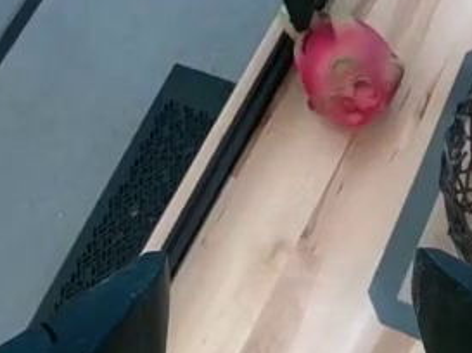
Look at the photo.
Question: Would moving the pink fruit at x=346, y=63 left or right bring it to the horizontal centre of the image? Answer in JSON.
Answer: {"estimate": "left"}

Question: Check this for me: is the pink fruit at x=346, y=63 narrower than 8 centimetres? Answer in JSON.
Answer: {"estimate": false}

